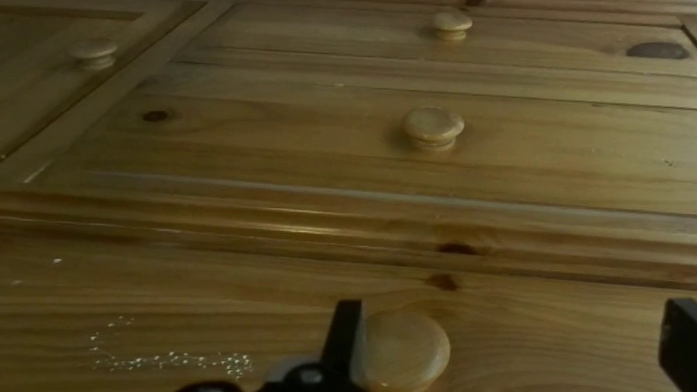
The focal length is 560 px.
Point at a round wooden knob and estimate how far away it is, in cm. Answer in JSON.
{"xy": [452, 23], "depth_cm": 58.1}
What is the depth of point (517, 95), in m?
0.479
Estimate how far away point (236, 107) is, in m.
0.450
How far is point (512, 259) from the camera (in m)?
0.316
